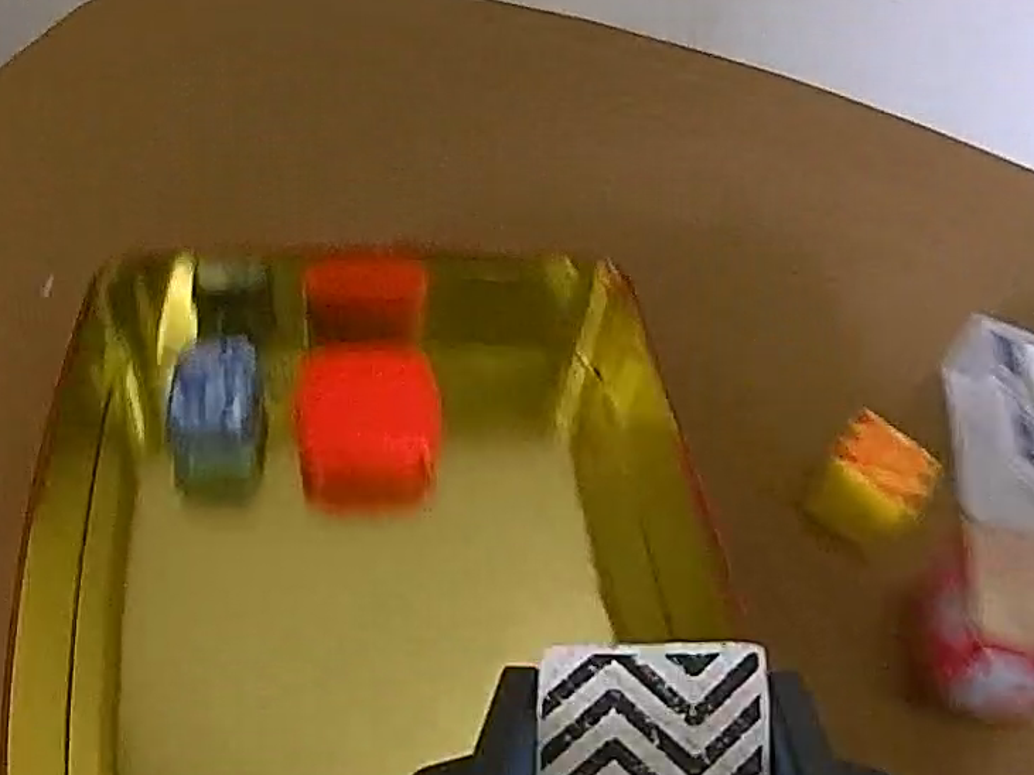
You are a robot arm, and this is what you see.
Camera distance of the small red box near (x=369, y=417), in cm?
25.6 cm.
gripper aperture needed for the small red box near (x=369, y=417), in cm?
4.6 cm.
